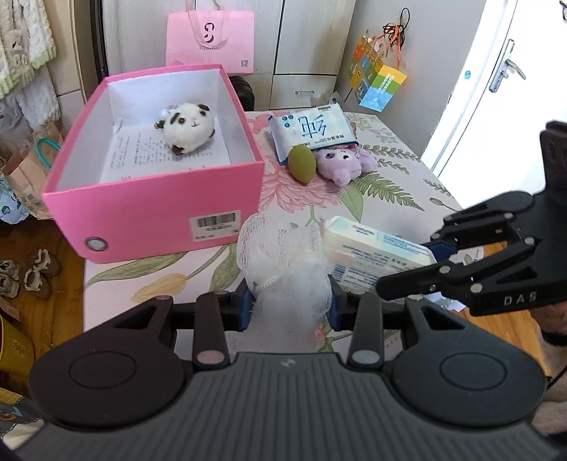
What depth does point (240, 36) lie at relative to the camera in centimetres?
76.3

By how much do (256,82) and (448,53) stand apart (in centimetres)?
79.6

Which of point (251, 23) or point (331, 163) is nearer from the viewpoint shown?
point (331, 163)

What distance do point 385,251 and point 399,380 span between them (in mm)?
125

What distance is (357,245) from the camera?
6.71 inches

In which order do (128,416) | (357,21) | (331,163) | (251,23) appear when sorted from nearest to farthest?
1. (128,416)
2. (331,163)
3. (251,23)
4. (357,21)

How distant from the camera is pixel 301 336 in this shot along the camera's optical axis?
11.9cm

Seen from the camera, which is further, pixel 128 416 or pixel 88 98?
pixel 88 98

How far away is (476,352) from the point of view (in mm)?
50

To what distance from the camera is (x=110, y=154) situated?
34.2cm

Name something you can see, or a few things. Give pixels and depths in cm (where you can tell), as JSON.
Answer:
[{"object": "white mesh bath pouf", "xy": [283, 259]}, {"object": "floral tablecloth", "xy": [389, 184], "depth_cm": 40.6}, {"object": "green egg-shaped sponge", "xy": [301, 165], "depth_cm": 35.4}, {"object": "purple plush toy", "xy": [345, 163], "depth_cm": 35.3}, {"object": "blue-and-white wipes packet", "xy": [312, 129], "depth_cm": 38.5}, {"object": "open pink cardboard shoebox", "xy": [156, 209], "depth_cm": 20.7}]

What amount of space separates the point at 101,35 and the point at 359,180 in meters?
1.103

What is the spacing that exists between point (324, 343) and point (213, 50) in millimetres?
923

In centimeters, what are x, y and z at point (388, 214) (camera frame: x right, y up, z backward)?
(14.6, 0.6, -36.0)

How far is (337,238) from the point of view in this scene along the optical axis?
0.173m

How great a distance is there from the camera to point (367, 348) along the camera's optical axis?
0.063 metres

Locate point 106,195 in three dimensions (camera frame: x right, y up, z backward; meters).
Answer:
(-0.144, 0.019, -0.176)

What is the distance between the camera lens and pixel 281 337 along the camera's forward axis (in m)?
0.120
